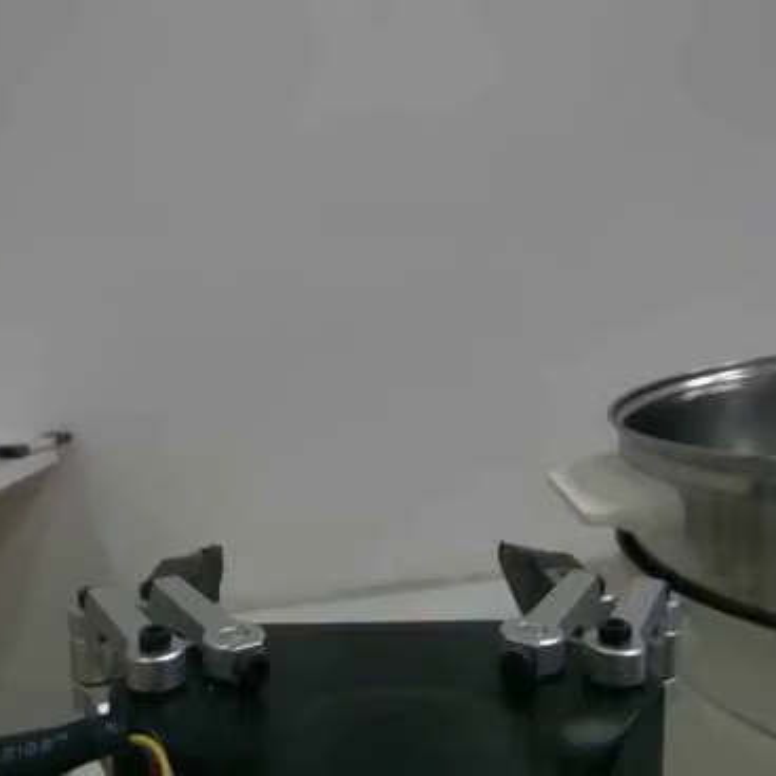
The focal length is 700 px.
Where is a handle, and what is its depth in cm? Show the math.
Location: (608, 492)
Opposite edges: (555, 490), (675, 490)
Span in the image = 675 - 555 = 120 px
Real span ≈ 5.8 cm
Depth = focal length × real span / span in the image = 700 × 5.8 / 120 = 33.8 cm
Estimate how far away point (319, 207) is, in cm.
68.9
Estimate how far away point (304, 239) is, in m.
0.694
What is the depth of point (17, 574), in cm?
76.8
